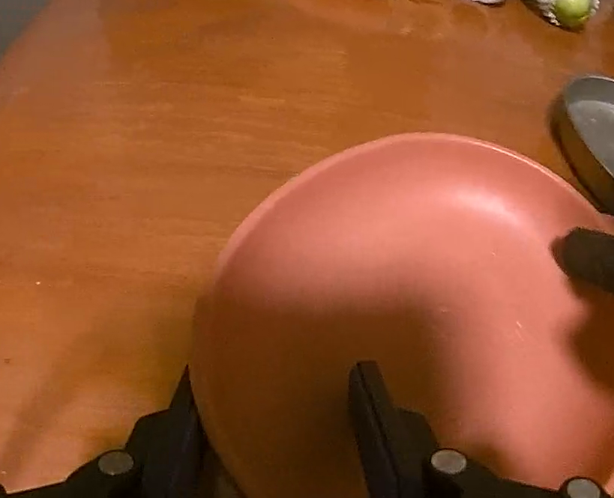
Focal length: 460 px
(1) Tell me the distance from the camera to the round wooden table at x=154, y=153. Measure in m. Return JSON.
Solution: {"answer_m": 0.192}
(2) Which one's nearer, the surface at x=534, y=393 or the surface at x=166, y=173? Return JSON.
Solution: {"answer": "surface at x=534, y=393"}
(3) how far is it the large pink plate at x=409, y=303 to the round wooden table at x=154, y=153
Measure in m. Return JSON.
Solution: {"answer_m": 0.125}
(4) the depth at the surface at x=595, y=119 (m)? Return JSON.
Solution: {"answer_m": 0.243}
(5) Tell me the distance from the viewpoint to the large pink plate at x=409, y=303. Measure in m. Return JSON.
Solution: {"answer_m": 0.150}
